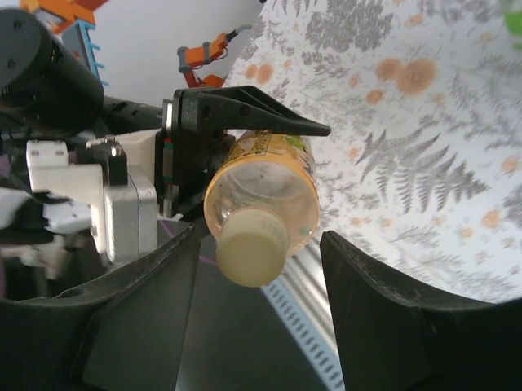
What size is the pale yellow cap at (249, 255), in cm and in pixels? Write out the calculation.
True span ~ 3.4 cm
Opposite edges: (240, 284), (264, 211)
Span in the image = sqrt((264 - 240)**2 + (284 - 211)**2) = 77 px
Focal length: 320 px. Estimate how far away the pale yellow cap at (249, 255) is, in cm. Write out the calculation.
Depth = focal length * true span / span in the image = 320 * 3.4 / 77 = 14.1 cm
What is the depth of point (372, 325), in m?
0.079
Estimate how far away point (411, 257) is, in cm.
38.1
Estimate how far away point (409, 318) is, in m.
0.060
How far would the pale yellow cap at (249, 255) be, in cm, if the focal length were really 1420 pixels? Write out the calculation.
Depth = focal length * true span / span in the image = 1420 * 3.4 / 77 = 62.7 cm
